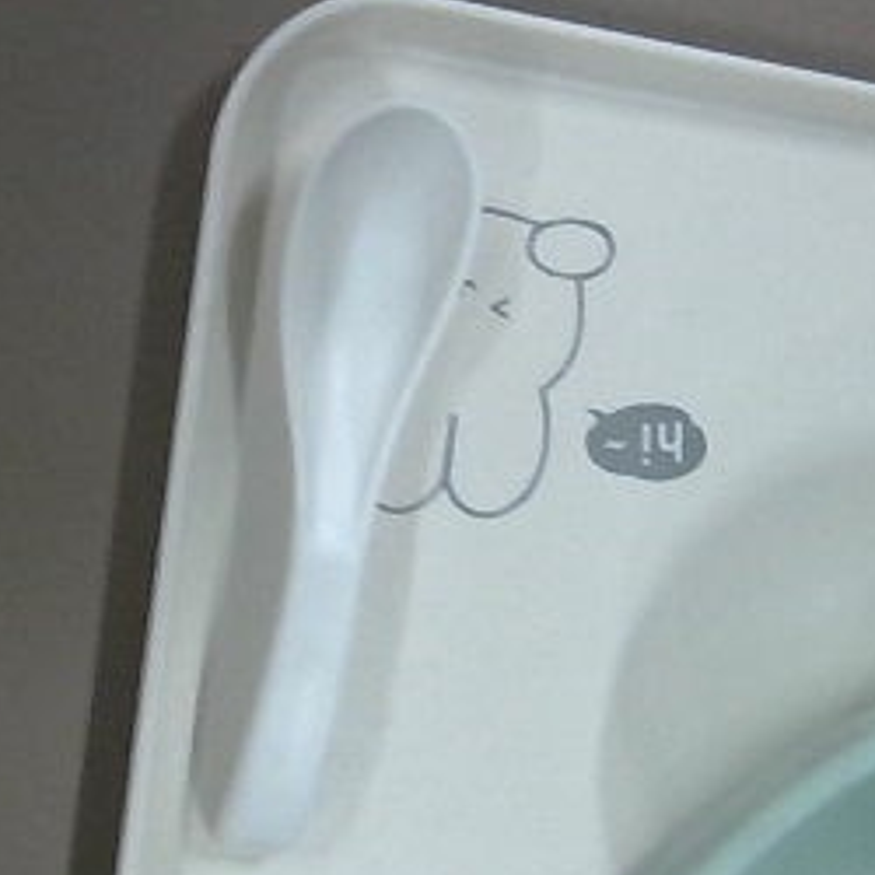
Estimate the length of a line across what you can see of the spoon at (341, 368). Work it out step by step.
True size ≈ 13.9 cm
Edges: (214, 818), (414, 111)
Apparent size = sqrt((414 - 214)^2 + (818 - 111)^2) = 735 px
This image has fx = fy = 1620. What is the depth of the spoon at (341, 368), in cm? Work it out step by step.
Distance from the camera = focal length * true size / apparent size = 1620 * 13.9 / 735 = 30.6 cm
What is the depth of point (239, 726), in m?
0.308
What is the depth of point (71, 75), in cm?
29.8
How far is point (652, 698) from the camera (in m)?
0.350
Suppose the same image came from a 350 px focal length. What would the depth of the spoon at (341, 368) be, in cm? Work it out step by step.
Distance from the camera = focal length * true size / apparent size = 350 * 13.9 / 735 = 6.6 cm
